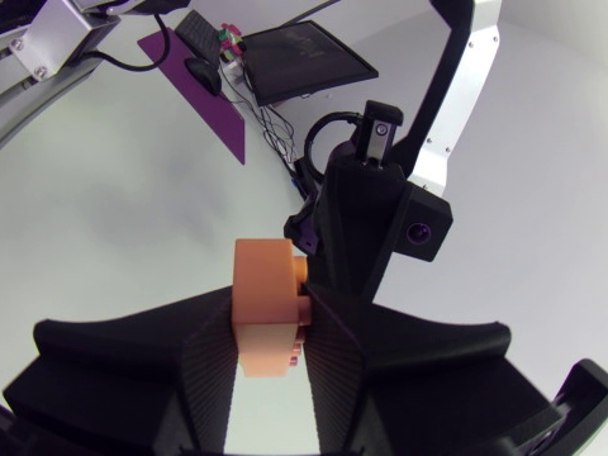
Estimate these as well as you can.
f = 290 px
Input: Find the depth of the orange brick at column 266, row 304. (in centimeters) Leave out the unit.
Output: 10
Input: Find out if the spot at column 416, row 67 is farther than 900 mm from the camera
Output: Yes
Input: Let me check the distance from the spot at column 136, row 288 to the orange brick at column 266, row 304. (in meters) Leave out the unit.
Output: 0.18
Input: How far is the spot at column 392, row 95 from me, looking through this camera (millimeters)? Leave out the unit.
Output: 1450
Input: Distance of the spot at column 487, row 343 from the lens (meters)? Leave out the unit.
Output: 0.05
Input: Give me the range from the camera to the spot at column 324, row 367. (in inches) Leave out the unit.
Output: 3
